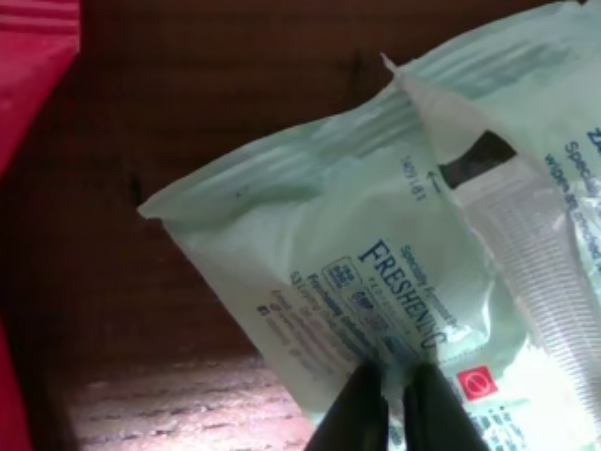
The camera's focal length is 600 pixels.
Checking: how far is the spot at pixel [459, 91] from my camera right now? 8.0cm
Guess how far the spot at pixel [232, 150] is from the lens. 9.4cm
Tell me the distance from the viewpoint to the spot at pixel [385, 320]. 8.5cm
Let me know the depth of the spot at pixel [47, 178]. 9.1cm
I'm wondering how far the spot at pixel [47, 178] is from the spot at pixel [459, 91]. 5.9cm
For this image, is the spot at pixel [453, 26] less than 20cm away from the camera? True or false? true
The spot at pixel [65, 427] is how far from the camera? 10.1cm
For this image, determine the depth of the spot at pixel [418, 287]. 8.2cm
